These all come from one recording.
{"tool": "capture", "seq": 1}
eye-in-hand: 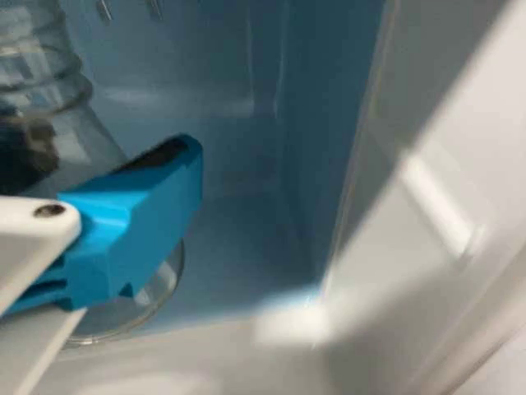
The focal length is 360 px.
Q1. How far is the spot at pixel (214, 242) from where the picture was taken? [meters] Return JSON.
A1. {"value_m": 0.307}

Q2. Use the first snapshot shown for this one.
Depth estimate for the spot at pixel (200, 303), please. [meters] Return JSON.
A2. {"value_m": 0.273}

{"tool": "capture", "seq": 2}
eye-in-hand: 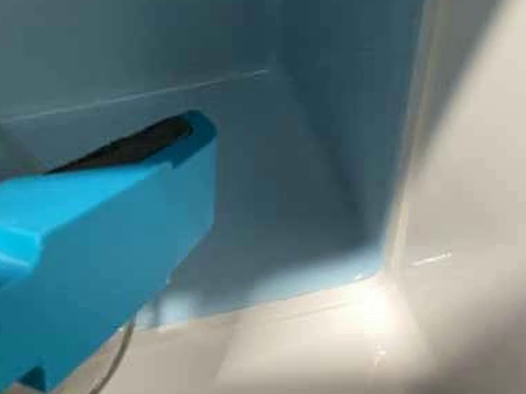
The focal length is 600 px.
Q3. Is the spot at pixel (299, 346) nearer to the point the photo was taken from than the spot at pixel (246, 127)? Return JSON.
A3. {"value": true}

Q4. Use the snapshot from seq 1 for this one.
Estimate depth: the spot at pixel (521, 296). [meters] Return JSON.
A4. {"value_m": 0.097}

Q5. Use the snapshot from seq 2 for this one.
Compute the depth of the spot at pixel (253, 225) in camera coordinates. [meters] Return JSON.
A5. {"value_m": 0.226}

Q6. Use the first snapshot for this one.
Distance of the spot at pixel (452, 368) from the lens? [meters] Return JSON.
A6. {"value_m": 0.133}

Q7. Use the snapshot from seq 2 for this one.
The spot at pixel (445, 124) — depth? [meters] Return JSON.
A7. {"value_m": 0.144}

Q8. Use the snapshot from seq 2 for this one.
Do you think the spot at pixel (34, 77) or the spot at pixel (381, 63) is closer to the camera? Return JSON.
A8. {"value": "spot at pixel (381, 63)"}

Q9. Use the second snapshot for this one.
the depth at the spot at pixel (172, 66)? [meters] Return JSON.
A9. {"value_m": 0.257}

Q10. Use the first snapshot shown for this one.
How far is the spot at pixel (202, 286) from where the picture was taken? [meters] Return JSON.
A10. {"value_m": 0.281}

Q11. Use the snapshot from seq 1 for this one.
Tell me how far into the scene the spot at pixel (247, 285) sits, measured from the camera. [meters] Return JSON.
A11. {"value_m": 0.282}

